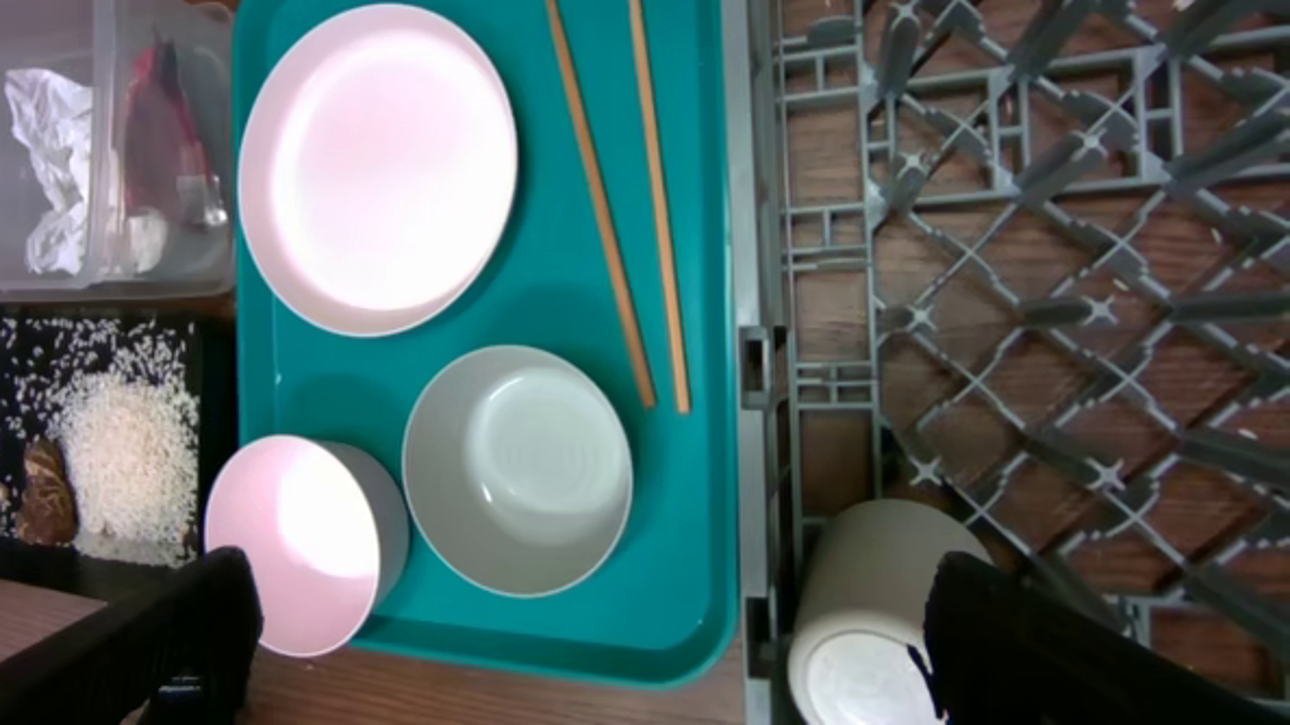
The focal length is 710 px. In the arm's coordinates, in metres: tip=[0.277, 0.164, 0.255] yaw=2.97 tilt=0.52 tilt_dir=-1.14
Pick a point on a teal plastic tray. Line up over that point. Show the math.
Teal plastic tray: pixel (635, 628)
Going straight down, the gripper lands at: (734, 430)
Gap right in the image ≈ -0.061 m
Gap up in the image ≈ -0.118 m
Image right, in the arm's axes = (cos(yaw), sin(yaw)) = (cos(2.97), sin(2.97)) = (-0.985, 0.171)
Image up, in the arm's axes = (-sin(yaw), cos(yaw)) = (-0.171, -0.985)
Move = gap right * image right + gap up * image up = -0.061 * (-0.985, 0.171) + (-0.118) * (-0.171, -0.985) = (0.080, 0.106) m
Goal = tip + move = (0.277, 0.164) + (0.080, 0.106) = (0.357, 0.270) m
Length of the move = sqrt(0.080^2 + 0.106^2) = 0.133 m
Lined up to begin with (within 0.02 m)? 0.133 >= 0.02, so no
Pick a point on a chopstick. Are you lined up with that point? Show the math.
Chopstick: pixel (554, 11)
Going straight down, the gripper lands at: (734, 430)
Gap right in the image ≈ -0.106 m
Gap up in the image ≈ 0.203 m
Image right, in the arm's axes = (cos(yaw), sin(yaw)) = (cos(2.97), sin(2.97)) = (-0.985, 0.171)
Image up, in the arm's axes = (-sin(yaw), cos(yaw)) = (-0.171, -0.985)
Move = gap right * image right + gap up * image up = -0.106 * (-0.985, 0.171) + 0.203 * (-0.171, -0.985) = (0.070, -0.218) m
Goal = tip + move = (0.277, 0.164) + (0.070, -0.218) = (0.347, -0.054) m
Length of the move = sqrt(0.070^2 + (-0.218)^2) = 0.229 m
Lined up (within 0.02 m)? 0.229 >= 0.02, so no
